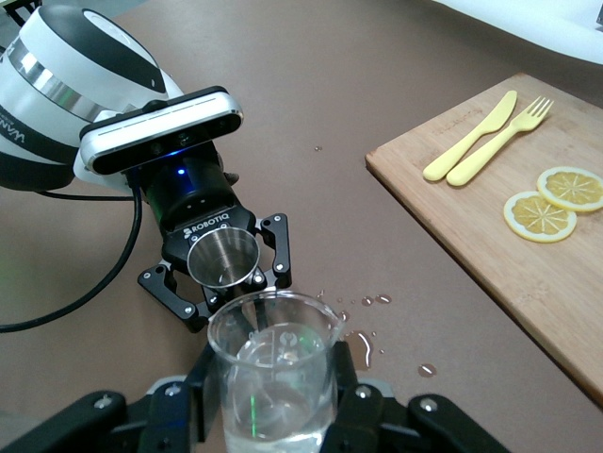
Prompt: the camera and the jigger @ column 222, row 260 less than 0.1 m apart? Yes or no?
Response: no

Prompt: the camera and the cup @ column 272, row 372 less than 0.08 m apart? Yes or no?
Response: no

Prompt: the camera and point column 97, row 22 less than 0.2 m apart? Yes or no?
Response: no

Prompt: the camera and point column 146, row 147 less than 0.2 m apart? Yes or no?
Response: no

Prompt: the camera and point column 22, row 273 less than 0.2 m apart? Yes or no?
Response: no

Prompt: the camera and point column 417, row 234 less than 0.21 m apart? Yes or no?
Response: no

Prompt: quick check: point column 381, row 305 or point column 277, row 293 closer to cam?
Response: Point column 277, row 293.

